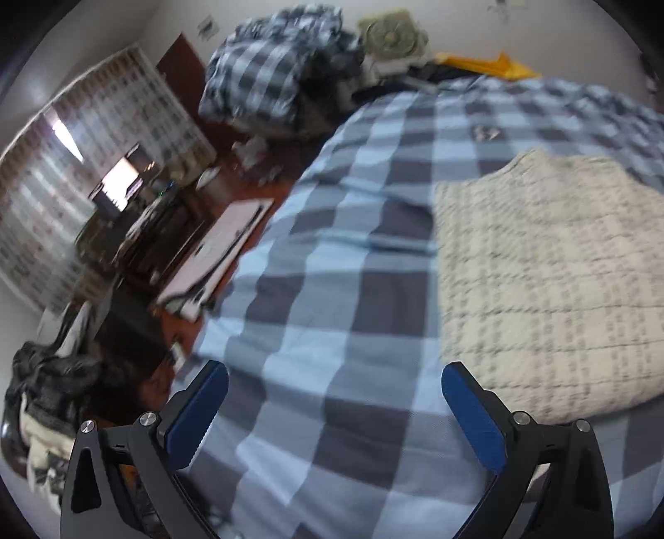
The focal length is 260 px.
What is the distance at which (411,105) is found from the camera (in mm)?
569

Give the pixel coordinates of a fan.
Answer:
(390, 32)

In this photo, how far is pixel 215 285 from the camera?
1222 mm

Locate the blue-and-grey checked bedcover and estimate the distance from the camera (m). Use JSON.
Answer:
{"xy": [332, 257], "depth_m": 0.330}

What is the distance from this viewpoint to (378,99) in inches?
27.17

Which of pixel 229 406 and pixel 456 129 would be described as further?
pixel 456 129

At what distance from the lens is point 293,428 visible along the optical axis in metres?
0.22

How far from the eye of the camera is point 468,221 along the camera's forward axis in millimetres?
266

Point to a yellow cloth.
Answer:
[485, 62]

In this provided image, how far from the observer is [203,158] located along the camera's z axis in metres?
3.05

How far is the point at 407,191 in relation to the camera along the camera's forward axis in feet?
1.15

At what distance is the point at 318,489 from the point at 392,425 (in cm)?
9.2

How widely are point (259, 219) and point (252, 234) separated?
12.4cm

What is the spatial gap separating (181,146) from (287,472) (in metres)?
3.93

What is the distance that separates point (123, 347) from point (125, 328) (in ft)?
0.37

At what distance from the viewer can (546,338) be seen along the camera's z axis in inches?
6.54

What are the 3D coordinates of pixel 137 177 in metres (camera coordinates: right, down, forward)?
(-1.751, -0.967, 1.581)

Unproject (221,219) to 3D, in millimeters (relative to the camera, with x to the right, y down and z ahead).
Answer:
(-818, -485, 1643)

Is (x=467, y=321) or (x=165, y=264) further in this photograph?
(x=165, y=264)

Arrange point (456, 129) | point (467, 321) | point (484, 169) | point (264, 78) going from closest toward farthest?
1. point (467, 321)
2. point (484, 169)
3. point (456, 129)
4. point (264, 78)
